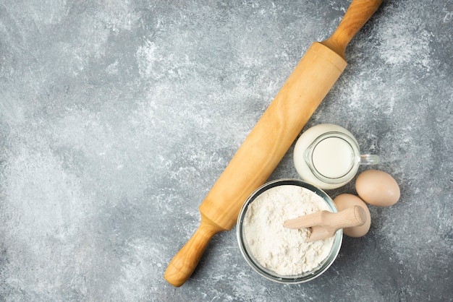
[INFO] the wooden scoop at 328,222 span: 3.7 inches
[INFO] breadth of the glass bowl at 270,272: 5.1 inches
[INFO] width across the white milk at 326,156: 3.1 inches
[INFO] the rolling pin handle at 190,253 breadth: 1.1 inches
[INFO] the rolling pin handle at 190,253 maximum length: 3.8 inches
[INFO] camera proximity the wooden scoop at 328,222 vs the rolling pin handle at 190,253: the wooden scoop
